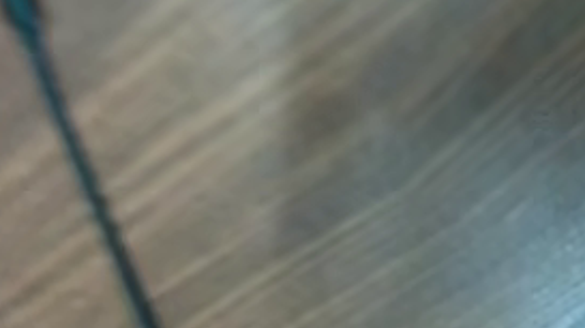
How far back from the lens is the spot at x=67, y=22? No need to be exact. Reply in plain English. Roughly 232 millimetres.
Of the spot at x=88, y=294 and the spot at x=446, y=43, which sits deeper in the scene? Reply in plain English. The more distant is the spot at x=88, y=294.
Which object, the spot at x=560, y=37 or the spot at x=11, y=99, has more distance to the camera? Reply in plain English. My answer is the spot at x=11, y=99.
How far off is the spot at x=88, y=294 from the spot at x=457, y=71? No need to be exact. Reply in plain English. My estimate is 155 millimetres.
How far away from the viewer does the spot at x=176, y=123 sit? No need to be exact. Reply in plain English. About 234 millimetres.
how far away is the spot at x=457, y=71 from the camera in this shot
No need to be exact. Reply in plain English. It's roughly 206 millimetres from the lens.
